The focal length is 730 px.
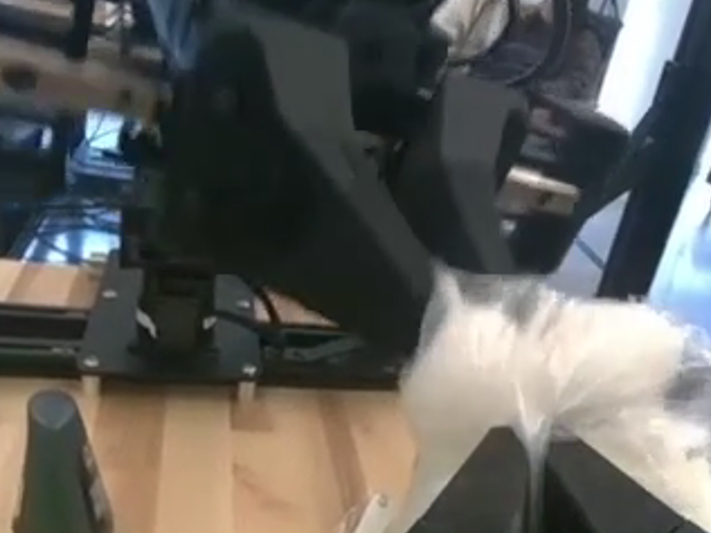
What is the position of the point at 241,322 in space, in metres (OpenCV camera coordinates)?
(-0.085, 0.044, 0.580)

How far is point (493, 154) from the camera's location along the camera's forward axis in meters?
0.18

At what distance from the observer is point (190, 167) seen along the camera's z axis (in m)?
0.17

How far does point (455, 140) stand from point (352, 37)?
0.04m

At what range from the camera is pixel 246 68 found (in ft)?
0.52

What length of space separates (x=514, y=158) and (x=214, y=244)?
82mm

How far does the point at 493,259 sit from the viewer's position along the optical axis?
16.1 centimetres

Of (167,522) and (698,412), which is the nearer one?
(698,412)

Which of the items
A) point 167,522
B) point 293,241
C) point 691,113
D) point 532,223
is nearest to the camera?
point 293,241

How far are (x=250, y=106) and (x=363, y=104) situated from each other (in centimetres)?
4.5

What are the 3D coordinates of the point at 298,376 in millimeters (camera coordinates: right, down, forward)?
(-44, 89, 591)

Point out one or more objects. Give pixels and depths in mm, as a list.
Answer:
- packet (529, 430): 97 mm
- puffy bulk (590, 365): 108 mm

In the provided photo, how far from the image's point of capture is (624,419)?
0.342ft

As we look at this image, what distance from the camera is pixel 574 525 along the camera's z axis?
7.4cm

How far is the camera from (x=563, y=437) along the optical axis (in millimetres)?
97

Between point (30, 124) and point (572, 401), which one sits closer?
point (572, 401)

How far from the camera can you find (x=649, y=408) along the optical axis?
10.7 cm

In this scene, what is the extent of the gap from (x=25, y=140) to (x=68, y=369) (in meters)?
0.42
